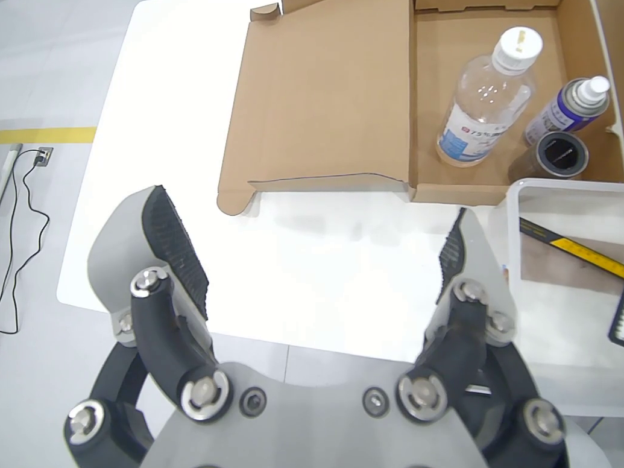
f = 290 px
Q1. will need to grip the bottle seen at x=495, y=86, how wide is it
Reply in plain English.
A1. The real-world width of the bottle seen at x=495, y=86 is close to 6.1 centimeters.

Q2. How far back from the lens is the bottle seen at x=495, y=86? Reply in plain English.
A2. The distance from the camera to the bottle seen at x=495, y=86 is 23.2 centimeters.

